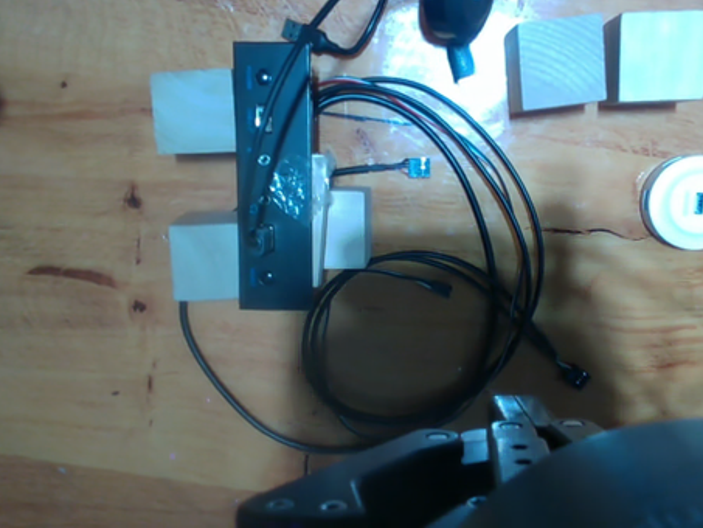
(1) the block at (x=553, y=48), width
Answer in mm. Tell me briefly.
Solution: To fit around the block at (x=553, y=48), the fingers should spread 55 millimetres.
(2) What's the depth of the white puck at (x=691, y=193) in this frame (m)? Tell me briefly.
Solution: The estimated depth of the white puck at (x=691, y=193) from the camera is 0.443 metres.
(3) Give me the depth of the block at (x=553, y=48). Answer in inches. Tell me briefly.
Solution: From the lens, the block at (x=553, y=48) is about 15.9 inches away.
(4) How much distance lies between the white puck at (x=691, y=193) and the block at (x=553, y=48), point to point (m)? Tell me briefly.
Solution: Between the white puck at (x=691, y=193) and the block at (x=553, y=48), the distance is 0.131 metres.
